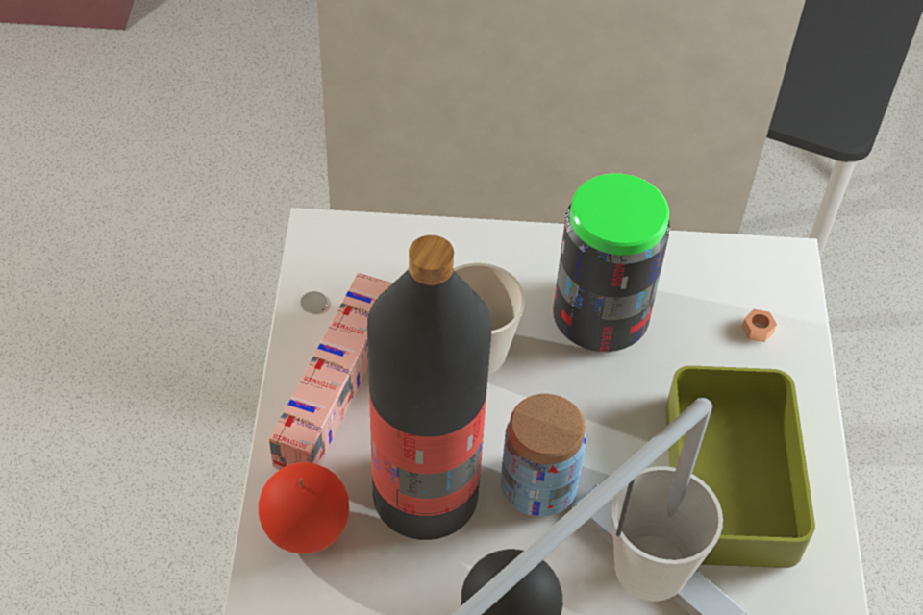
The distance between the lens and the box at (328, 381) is 1.18 m.
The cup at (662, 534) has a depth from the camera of 1.08 m.
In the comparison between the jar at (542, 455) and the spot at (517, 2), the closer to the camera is the jar at (542, 455).
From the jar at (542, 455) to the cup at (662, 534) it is 0.11 m.
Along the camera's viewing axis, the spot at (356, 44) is 1.60 m out.
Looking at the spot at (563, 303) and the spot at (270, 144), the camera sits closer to the spot at (563, 303).
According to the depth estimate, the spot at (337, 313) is 1.23 m from the camera.
